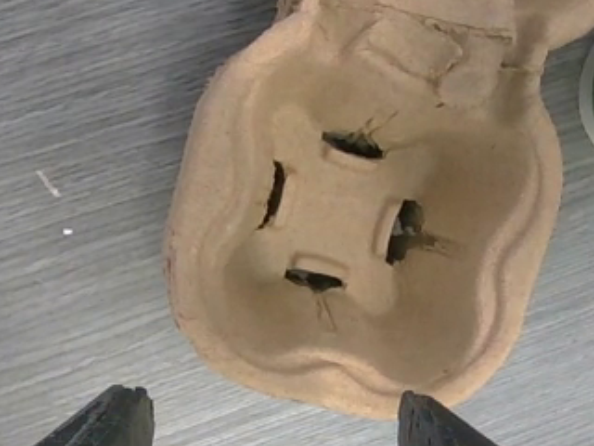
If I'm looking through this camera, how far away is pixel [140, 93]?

25.9 cm

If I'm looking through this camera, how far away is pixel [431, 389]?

21.0 cm

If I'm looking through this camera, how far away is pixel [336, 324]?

22.0 cm

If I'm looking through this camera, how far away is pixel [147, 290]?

26.6 cm

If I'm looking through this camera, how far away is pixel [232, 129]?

19.0 cm

